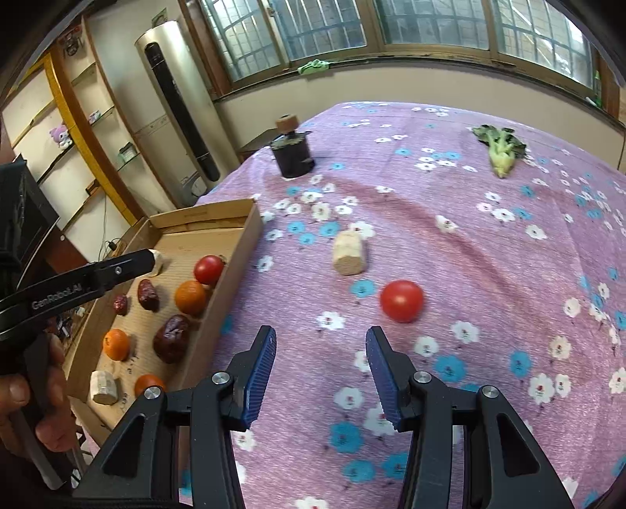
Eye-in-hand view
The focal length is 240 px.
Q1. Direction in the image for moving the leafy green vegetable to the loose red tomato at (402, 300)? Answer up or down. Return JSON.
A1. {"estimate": "down"}

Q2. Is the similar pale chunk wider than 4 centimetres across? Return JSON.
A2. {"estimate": false}

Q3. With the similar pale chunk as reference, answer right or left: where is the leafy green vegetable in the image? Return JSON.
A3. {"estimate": "right"}

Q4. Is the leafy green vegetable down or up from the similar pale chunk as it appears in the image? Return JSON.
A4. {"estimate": "up"}

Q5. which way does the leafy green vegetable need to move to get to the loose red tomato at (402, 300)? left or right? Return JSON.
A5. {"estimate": "left"}

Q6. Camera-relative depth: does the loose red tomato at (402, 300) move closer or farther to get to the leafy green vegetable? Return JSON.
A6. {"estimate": "farther"}

